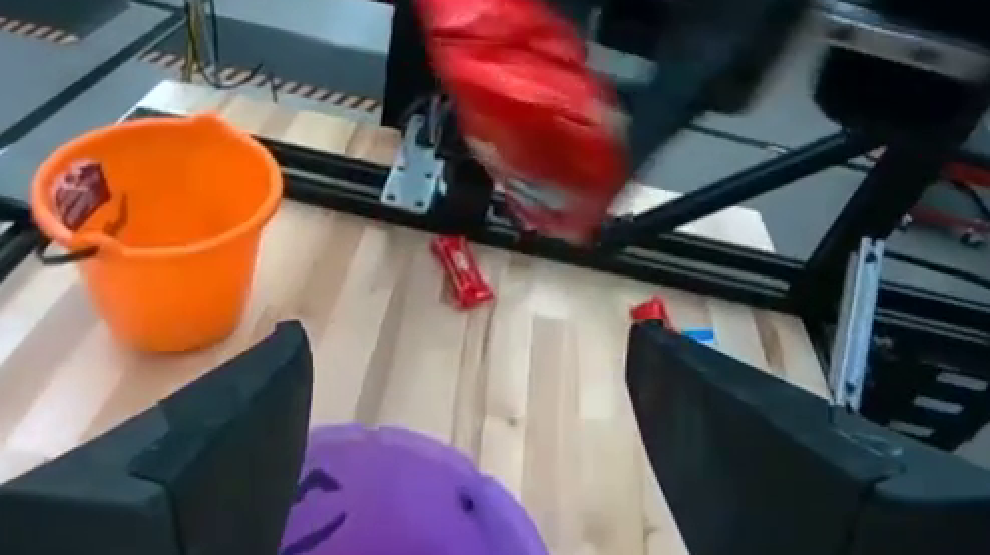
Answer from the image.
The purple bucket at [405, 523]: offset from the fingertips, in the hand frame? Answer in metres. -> About 0.015 m left, 0.216 m down and 0.186 m forward.
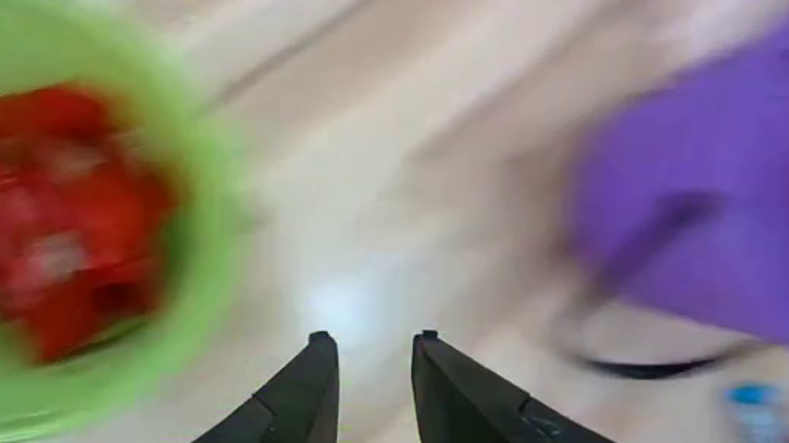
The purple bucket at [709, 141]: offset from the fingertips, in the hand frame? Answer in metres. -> About 0.164 m right, 0.034 m up and 0.135 m forward.
